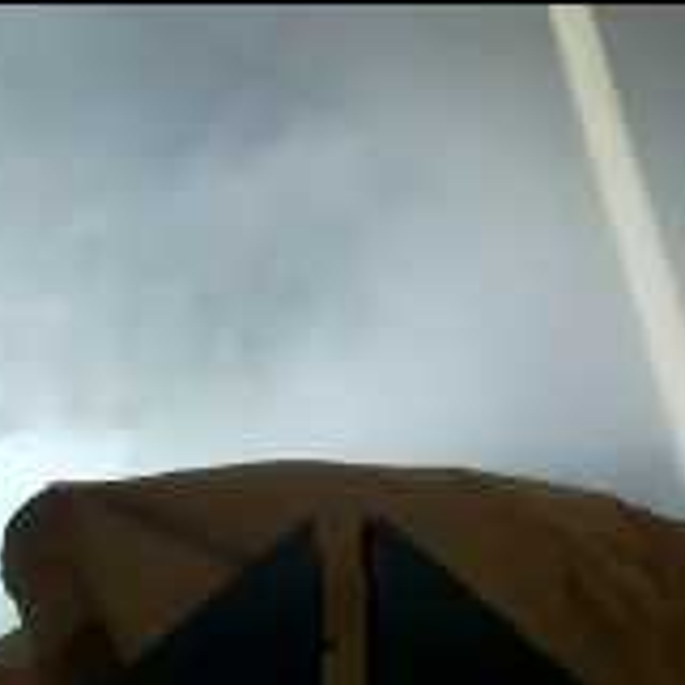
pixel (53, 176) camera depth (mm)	516
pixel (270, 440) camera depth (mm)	505
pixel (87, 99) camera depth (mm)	539
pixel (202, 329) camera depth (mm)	514
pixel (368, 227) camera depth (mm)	574
